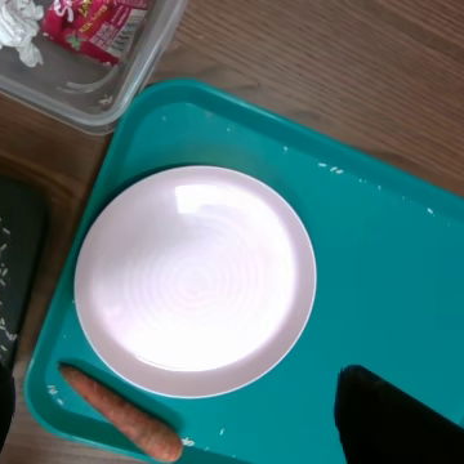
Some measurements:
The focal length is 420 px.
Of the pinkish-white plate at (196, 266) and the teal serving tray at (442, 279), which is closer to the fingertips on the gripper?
the pinkish-white plate
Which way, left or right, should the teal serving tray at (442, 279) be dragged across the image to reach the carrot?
left
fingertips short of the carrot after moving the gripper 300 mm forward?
nope
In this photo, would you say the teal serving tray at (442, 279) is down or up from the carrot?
up
